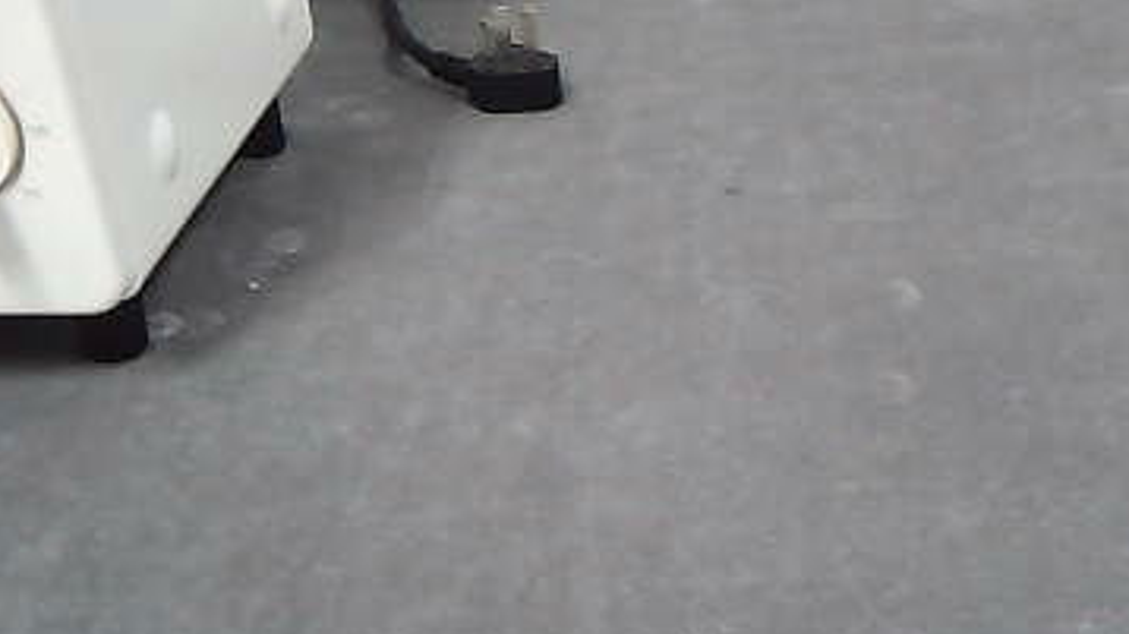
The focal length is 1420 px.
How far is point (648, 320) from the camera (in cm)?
42.2
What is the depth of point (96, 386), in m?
0.391
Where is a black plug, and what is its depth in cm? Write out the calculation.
Location: (509, 77)
Endpoints: (471, 59), (559, 59)
Apparent span = 559 − 471 = 88 px
Actual span ≈ 3.5 cm
Distance from the camera = focal length × actual span ÷ apparent span = 1420 × 3.5 ÷ 88 = 56.5 cm
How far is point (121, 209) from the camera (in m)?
0.367
